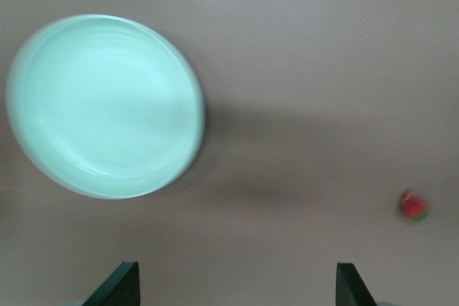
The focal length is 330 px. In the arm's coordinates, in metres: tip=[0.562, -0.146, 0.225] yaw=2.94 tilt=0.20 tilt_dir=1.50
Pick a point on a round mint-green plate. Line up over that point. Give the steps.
Round mint-green plate: pixel (105, 99)
Going straight down, the gripper lands at: (245, 140)
Error right in the image ≈ -0.154 m
Error up in the image ≈ 0.052 m
Image right, in the arm's axes = (cos(yaw), sin(yaw)) = (cos(2.94), sin(2.94)) = (-0.980, 0.200)
Image up, in the arm's axes = (-sin(yaw), cos(yaw)) = (-0.200, -0.980)
Move = error right * image right + error up * image up = -0.154 * (-0.980, 0.200) + 0.052 * (-0.200, -0.980) = (0.141, -0.082) m
Goal = tip + move = (0.562, -0.146) + (0.141, -0.082) = (0.703, -0.228) m
Length of the move = sqrt(0.141^2 + (-0.082)^2) = 0.163 m
Lined up already (within 0.02 m)? 0.163 >= 0.02, so no
